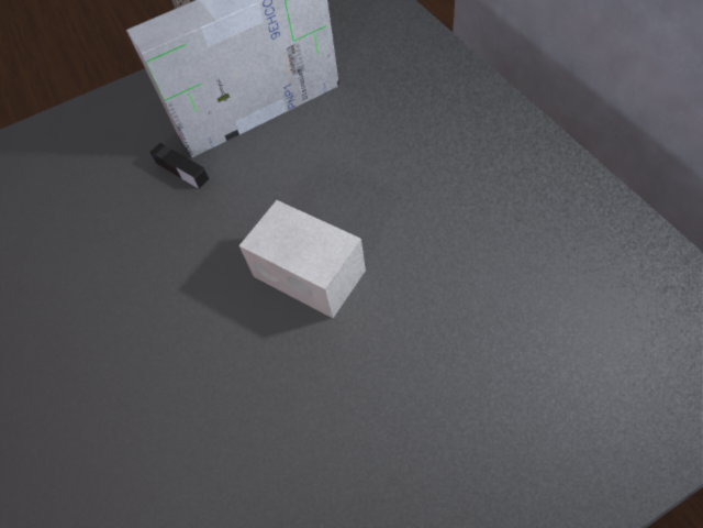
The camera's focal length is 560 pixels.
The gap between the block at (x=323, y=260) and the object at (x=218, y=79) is 17 centimetres.
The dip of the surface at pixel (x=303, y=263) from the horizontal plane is 0 degrees.
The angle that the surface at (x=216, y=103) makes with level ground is 90 degrees.
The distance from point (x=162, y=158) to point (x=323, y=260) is 28 centimetres.
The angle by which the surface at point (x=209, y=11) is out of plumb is 90 degrees.
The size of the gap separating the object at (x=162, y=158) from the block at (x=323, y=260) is 13 centimetres.
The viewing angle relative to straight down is 32 degrees.
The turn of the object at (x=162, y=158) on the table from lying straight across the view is 36 degrees.
